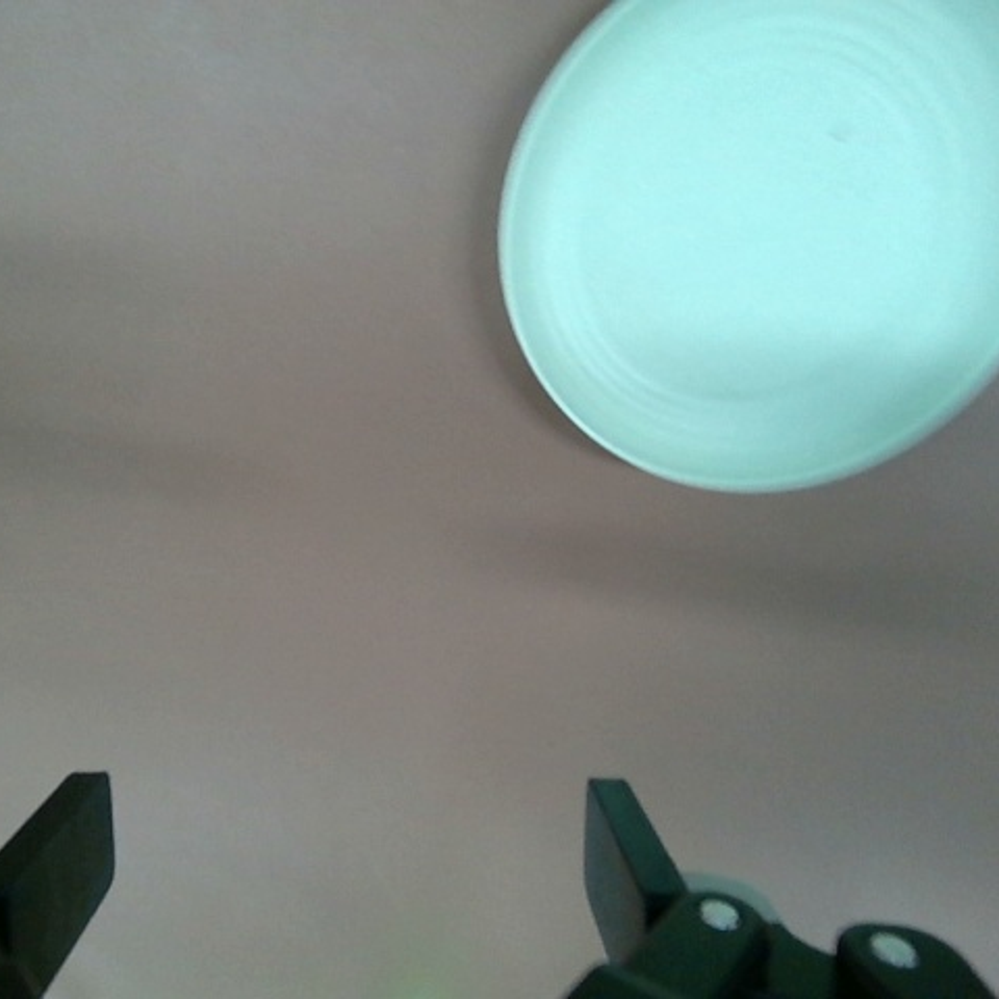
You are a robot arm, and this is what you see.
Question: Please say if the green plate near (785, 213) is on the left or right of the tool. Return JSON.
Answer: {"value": "right"}

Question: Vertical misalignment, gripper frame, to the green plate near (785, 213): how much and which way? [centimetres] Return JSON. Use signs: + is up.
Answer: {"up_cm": 16.4}

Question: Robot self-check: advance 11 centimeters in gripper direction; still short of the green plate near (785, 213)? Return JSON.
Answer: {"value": true}

